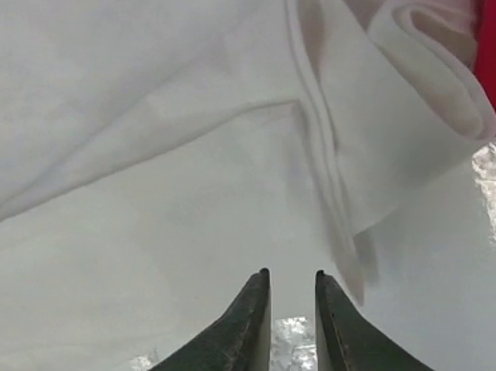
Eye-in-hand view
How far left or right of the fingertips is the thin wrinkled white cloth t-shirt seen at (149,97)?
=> 2.2in left to line up with the thin wrinkled white cloth t-shirt seen at (149,97).
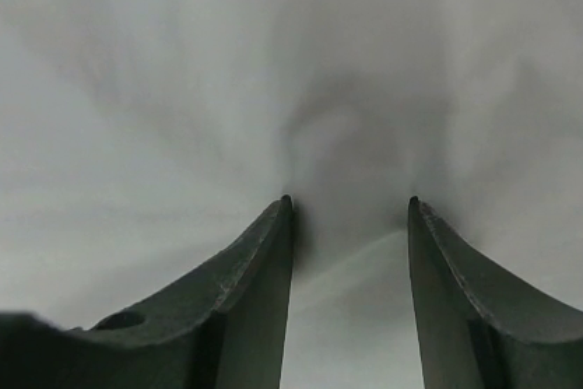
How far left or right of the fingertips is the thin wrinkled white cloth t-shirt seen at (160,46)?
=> 1.9in left to line up with the thin wrinkled white cloth t-shirt seen at (160,46).
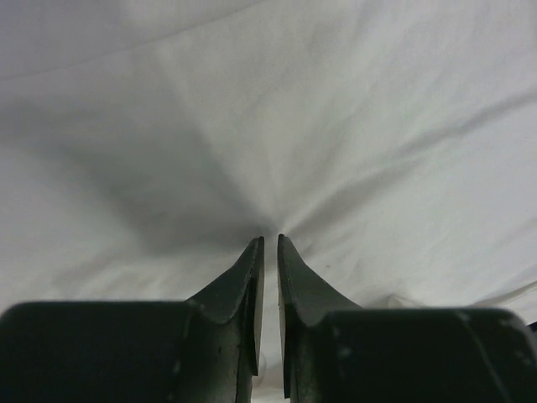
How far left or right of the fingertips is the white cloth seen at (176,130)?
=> 1.2in left to line up with the white cloth seen at (176,130).
